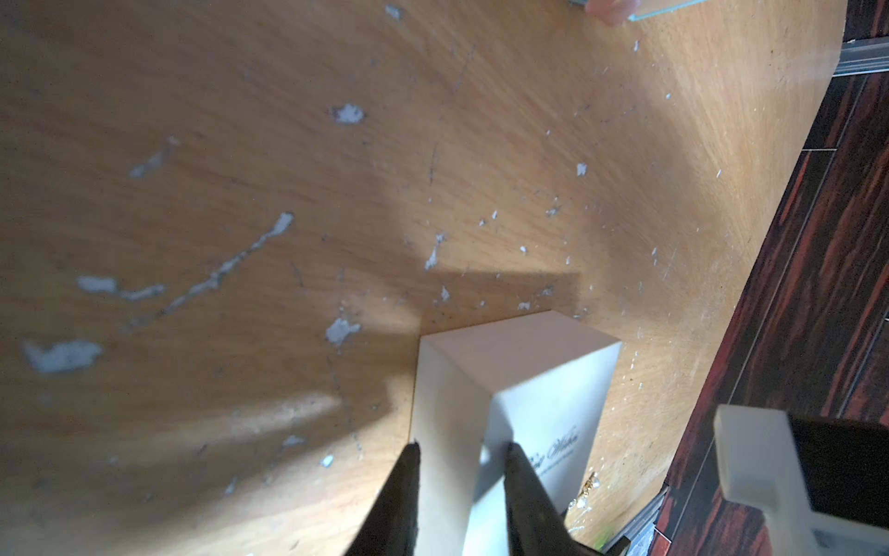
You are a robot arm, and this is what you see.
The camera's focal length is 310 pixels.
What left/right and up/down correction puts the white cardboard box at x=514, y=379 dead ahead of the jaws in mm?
Move the gripper 18 millimeters right and 24 millimeters up.

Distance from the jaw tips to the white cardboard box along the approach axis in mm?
Estimated 5 millimeters.

